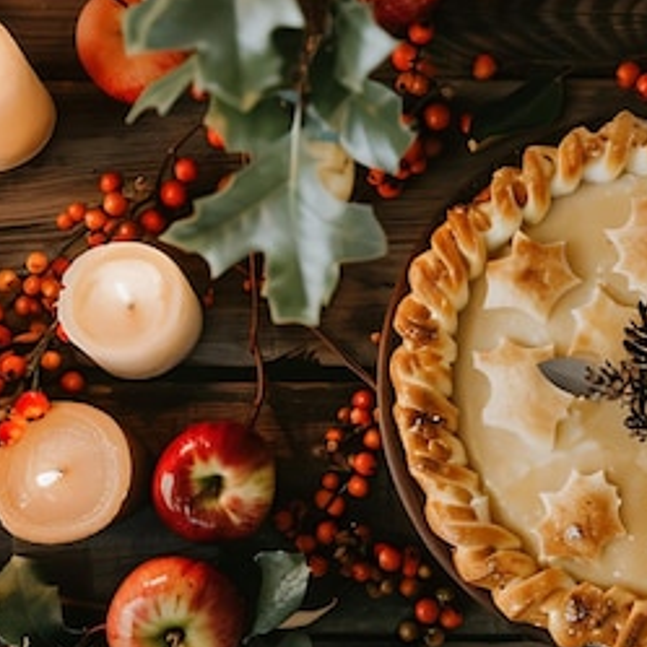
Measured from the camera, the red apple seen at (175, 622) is 103.7 centimeters away.
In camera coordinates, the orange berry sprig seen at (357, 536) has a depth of 109.6 centimeters.
